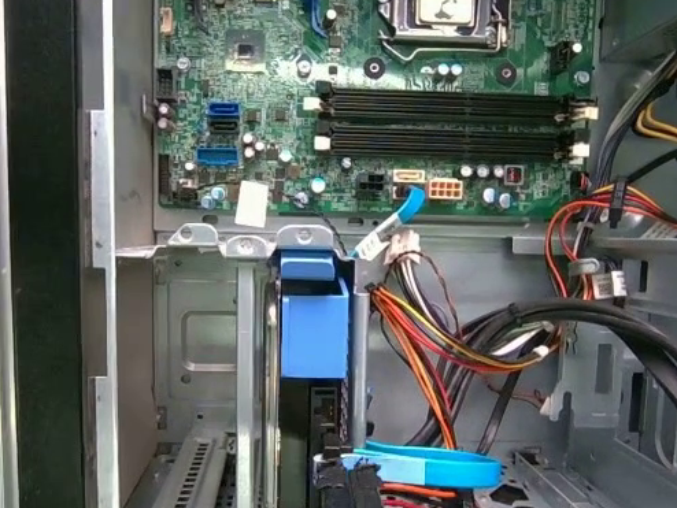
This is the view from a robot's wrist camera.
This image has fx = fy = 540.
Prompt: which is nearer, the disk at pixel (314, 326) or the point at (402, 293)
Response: the disk at pixel (314, 326)

